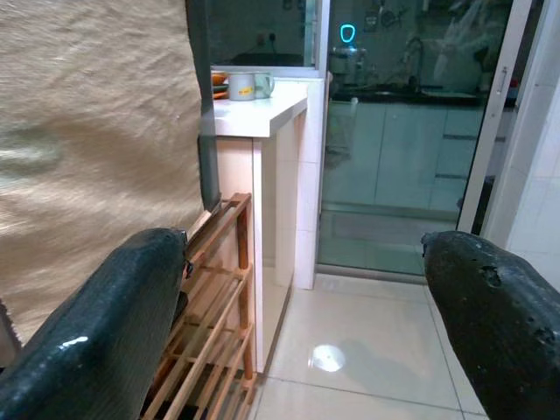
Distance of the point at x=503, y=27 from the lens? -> Roughly 1017 mm.
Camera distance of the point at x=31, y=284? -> 271 mm, roughly.
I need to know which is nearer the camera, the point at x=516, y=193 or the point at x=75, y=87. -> Should be the point at x=75, y=87.
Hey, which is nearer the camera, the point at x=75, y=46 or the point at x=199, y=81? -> The closer one is the point at x=75, y=46.
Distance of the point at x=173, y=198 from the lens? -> Depth: 453 mm.
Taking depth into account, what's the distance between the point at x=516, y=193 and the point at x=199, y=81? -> About 989 mm apart.
